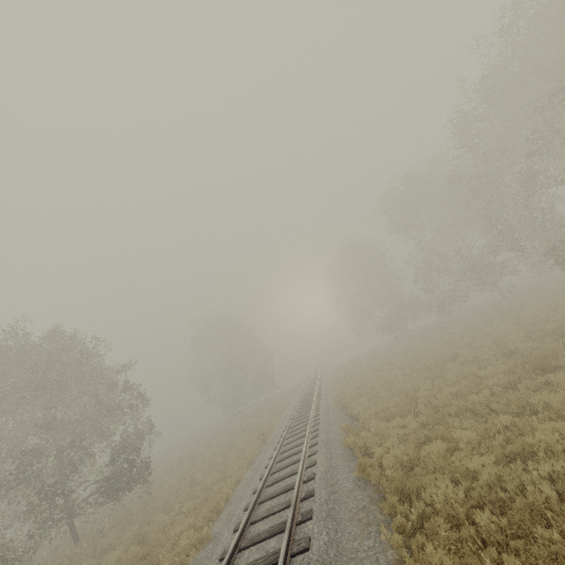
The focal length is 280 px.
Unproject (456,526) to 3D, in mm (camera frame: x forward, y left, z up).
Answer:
(5414, -3341, -4678)

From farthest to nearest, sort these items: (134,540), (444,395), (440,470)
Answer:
(134,540) → (444,395) → (440,470)

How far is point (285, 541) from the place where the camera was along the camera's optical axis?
597cm

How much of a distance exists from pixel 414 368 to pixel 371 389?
324cm

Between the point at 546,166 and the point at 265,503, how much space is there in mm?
24228

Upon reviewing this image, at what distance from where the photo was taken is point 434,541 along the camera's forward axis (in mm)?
4949

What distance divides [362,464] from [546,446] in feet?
14.0

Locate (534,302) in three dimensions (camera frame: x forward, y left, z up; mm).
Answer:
(20000, -17844, -1406)

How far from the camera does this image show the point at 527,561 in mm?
3945

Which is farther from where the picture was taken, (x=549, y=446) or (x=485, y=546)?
(x=549, y=446)

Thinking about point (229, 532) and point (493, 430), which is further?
point (229, 532)

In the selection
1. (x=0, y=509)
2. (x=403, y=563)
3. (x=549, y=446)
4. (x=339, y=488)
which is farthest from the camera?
(x=0, y=509)

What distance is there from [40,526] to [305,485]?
505 inches

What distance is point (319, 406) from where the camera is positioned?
1956 centimetres

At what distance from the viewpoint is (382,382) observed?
61.3 ft

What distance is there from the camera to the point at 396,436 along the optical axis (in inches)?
389

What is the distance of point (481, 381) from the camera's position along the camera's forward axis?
1085 centimetres

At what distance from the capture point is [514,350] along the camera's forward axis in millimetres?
12945

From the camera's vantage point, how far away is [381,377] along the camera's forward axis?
20.0 meters

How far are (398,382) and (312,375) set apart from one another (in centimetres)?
3333

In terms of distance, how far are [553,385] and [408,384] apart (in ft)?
22.6

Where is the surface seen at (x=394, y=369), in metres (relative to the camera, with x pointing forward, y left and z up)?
(21.66, -8.56, -6.67)

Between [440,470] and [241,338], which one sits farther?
[241,338]
